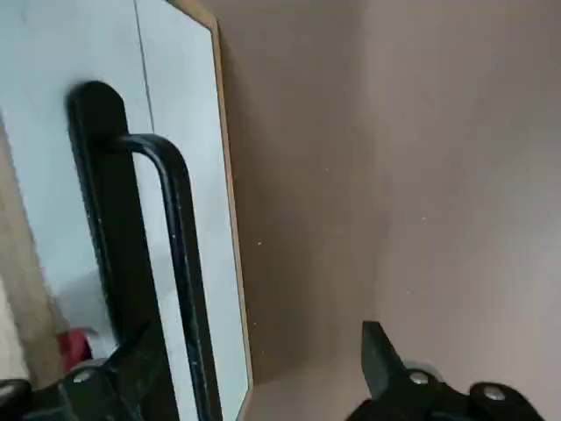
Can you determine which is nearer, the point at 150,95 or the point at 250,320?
the point at 150,95

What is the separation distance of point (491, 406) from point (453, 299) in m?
0.216

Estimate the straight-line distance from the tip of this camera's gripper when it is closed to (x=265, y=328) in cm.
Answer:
17.8

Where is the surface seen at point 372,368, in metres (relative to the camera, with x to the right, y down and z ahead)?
(0.032, 0.054, 0.118)

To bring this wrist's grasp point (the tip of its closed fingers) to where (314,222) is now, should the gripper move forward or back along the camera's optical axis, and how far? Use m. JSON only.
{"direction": "forward", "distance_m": 0.131}

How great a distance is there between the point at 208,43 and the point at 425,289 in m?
0.257

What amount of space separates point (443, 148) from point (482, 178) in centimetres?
3.7

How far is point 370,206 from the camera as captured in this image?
27.4 centimetres

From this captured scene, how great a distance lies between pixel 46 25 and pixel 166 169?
6.1cm

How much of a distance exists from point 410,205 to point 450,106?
0.077 metres

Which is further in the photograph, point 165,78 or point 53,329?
point 165,78

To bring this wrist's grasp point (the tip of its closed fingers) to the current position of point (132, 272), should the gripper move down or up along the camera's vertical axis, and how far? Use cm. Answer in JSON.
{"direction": "up", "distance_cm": 2.6}

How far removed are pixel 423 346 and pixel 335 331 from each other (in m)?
0.077

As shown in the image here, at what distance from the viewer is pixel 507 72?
230 millimetres

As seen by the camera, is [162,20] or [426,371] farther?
[162,20]

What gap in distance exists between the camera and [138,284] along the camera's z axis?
15.1 centimetres

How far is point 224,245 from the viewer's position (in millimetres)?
277

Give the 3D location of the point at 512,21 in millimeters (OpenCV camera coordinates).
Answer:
(152, -128, 222)

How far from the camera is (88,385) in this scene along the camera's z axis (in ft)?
0.303

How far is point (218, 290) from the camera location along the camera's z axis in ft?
0.876

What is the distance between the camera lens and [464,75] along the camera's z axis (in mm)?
236

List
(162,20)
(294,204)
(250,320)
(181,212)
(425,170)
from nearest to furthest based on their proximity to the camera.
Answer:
(181,212) < (162,20) < (425,170) < (294,204) < (250,320)

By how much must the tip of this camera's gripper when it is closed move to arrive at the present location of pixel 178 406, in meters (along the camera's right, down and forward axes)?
(-0.049, 0.055, 0.031)

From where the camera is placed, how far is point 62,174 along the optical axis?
120 millimetres

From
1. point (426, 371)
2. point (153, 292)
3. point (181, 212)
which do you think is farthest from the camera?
point (153, 292)

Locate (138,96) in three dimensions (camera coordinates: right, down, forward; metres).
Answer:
(-0.069, -0.057, 0.163)

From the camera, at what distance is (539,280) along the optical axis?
0.262 m
